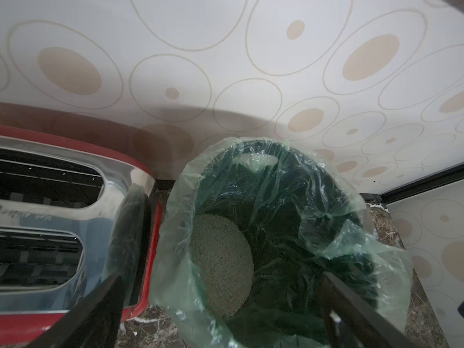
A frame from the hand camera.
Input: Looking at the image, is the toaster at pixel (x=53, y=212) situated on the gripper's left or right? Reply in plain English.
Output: Measured against the claw, the toaster at pixel (x=53, y=212) lies left.
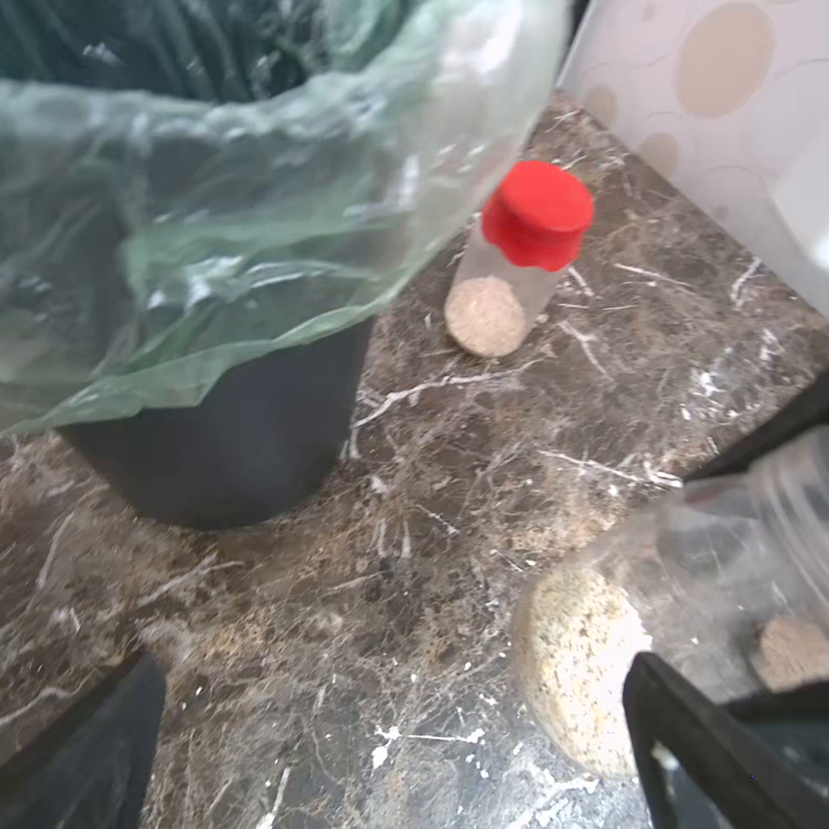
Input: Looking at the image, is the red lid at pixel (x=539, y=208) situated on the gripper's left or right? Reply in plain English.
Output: Measured against the claw, the red lid at pixel (x=539, y=208) lies right.
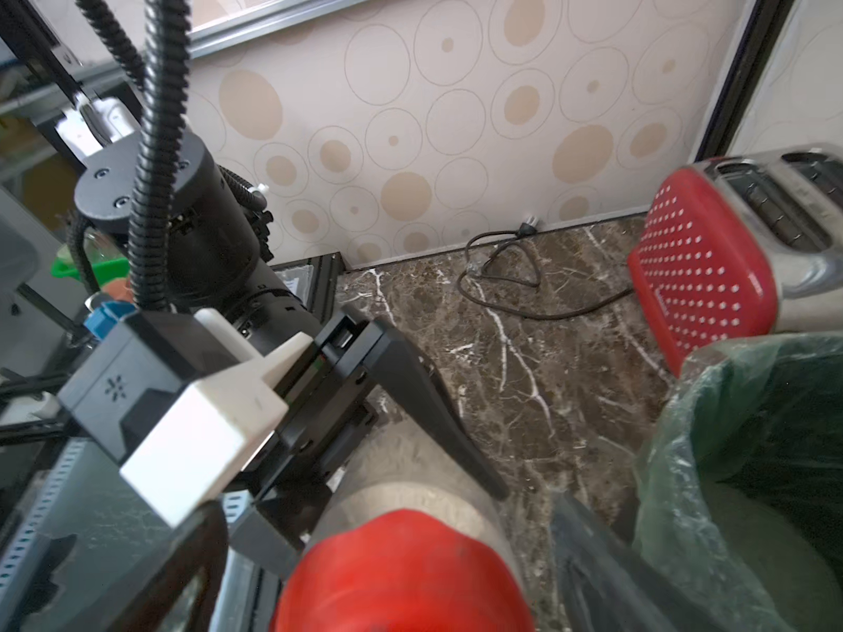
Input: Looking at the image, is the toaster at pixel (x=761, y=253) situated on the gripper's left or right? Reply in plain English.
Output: Measured against the claw, the toaster at pixel (x=761, y=253) lies right.
